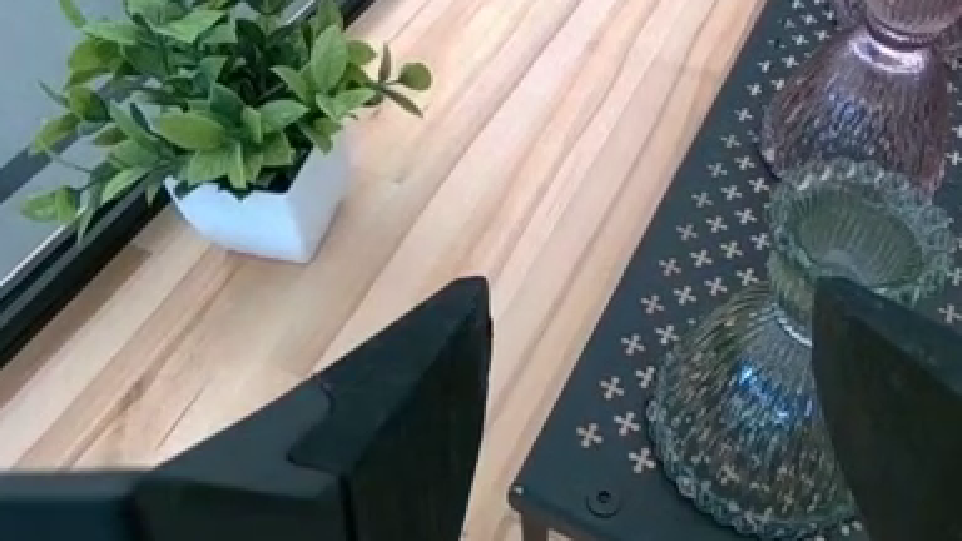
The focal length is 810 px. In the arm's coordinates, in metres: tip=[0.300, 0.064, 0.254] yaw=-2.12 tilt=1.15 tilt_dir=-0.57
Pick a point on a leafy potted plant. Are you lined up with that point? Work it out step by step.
Leafy potted plant: at (211, 91)
Where the gripper would land if lowered vertically: below the image
Gap right in the image ≈ -0.155 m
Gap up in the image ≈ 0.192 m
Image right, in the arm's axes = (cos(yaw), sin(yaw)) = (cos(-2.12), sin(-2.12)) = (-0.522, -0.853)
Image up, in the arm's axes = (-sin(yaw), cos(yaw)) = (0.853, -0.522)
Move = gap right × image right + gap up × image up = -0.155 × (-0.522, -0.853) + 0.192 × (0.853, -0.522) = (0.245, 0.032) m
Target = tip + move = (0.300, 0.064) + (0.245, 0.032) = (0.545, 0.096) m
Distance to move = √(0.245² + 0.032²) = 0.247 m
Lined up (within 0.02 m)? 0.247 ≥ 0.02, so no
